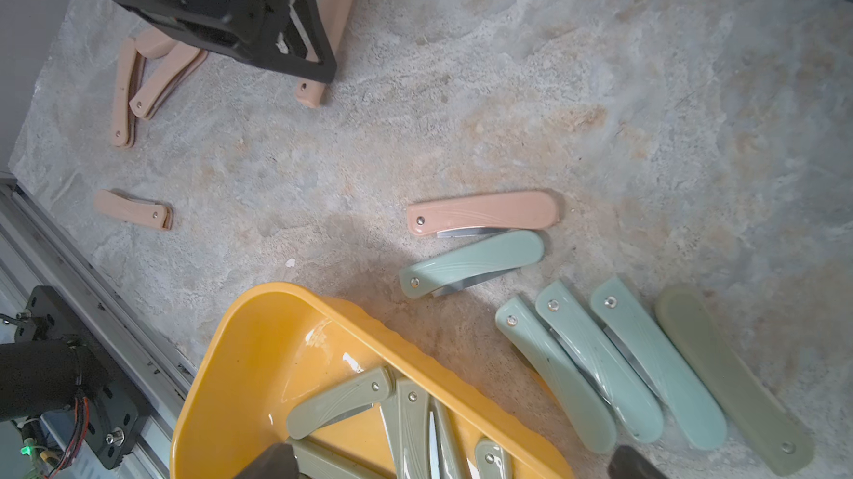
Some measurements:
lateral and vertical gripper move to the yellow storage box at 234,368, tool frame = Left by 15 centimeters, down by 6 centimeters.
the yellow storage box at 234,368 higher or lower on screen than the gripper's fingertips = Higher.
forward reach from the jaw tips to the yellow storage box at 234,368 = 10 centimeters.
